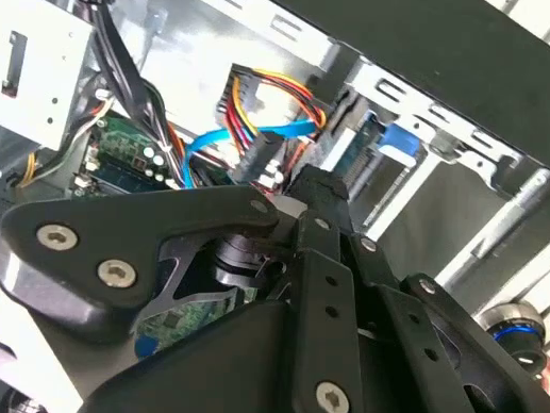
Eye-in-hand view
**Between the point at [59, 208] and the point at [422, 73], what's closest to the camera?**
the point at [59, 208]

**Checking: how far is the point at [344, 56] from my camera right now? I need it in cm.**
16.0 centimetres

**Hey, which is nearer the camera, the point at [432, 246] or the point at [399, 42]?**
the point at [399, 42]

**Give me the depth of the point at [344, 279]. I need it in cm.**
9.3 centimetres

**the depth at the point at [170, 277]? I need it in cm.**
9.6 centimetres

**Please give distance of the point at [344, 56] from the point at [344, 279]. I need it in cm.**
9.9 centimetres

